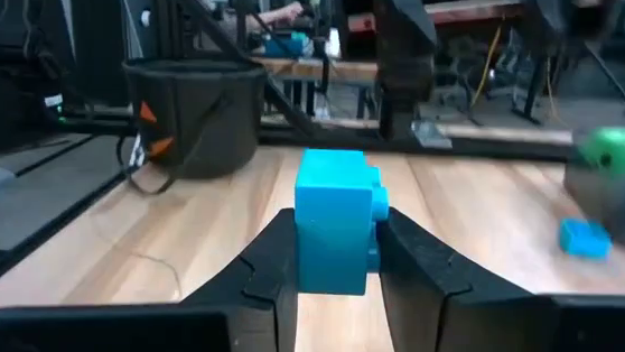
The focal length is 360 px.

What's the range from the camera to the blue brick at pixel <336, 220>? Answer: 3.7 in
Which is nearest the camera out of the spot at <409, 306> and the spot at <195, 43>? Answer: the spot at <409, 306>
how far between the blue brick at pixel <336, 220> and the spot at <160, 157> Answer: 15.6 in
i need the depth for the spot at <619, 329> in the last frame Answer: 1.4 in
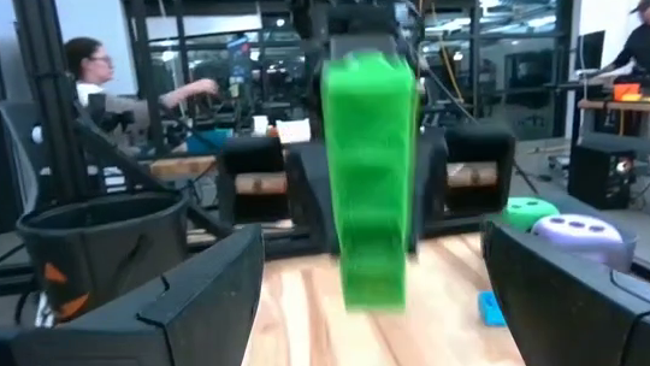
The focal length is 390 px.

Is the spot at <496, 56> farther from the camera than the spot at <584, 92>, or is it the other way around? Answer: the spot at <496, 56>
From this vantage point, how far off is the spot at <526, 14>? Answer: 183.7 in
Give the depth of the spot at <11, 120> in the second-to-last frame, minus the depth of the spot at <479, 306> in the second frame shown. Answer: 5.9 in
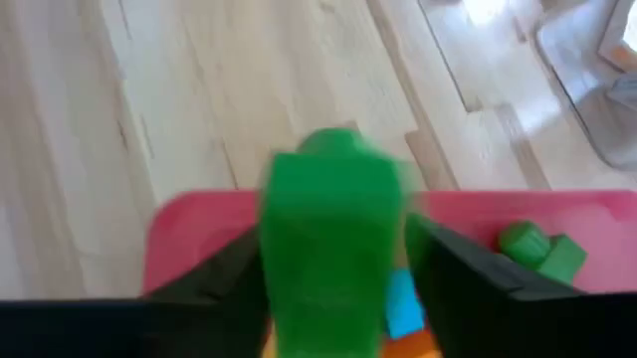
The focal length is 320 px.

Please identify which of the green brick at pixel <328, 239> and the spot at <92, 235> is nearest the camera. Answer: the green brick at pixel <328, 239>
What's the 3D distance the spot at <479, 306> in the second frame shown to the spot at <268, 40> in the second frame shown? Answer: 144.7 in
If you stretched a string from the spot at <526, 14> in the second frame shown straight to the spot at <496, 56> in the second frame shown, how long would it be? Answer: 24.2 in
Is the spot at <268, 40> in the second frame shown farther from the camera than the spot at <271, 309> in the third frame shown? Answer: yes
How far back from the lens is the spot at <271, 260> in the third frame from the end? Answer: 2.9 in
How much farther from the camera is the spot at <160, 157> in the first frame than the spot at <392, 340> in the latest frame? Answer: 10.3 in
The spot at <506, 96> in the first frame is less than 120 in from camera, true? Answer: no
